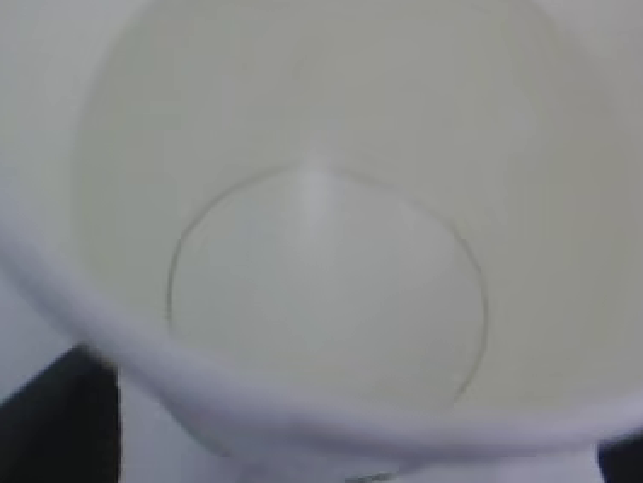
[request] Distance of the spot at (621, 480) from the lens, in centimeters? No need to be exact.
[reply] Maybe 11 centimeters.
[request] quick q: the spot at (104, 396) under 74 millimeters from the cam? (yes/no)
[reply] No
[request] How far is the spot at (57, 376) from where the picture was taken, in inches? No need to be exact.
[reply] Its depth is about 4 inches.
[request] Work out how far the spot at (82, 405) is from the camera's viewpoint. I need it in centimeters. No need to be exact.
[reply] 11 centimeters, roughly.
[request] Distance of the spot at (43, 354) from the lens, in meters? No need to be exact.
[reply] Maybe 0.19 meters.
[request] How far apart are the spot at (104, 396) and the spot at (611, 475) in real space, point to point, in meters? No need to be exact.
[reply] approx 0.07 meters
